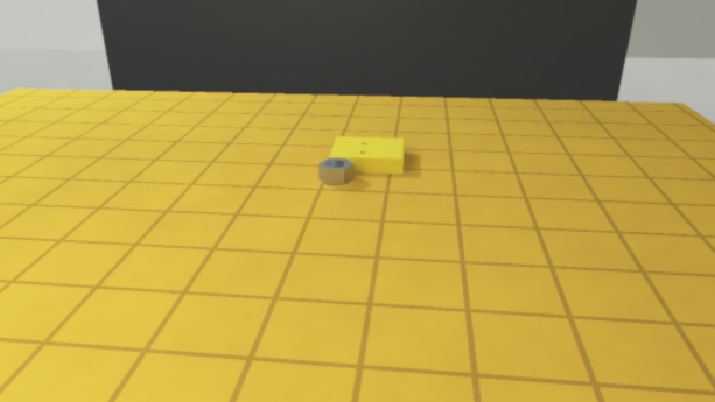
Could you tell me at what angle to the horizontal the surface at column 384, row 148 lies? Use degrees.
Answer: 0°
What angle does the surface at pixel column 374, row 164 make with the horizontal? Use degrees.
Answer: 89°
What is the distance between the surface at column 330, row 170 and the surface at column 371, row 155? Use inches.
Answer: 1.9 inches
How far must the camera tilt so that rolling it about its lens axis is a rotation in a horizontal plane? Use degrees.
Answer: 66°
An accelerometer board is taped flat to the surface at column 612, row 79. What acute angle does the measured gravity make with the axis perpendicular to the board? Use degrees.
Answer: 90°
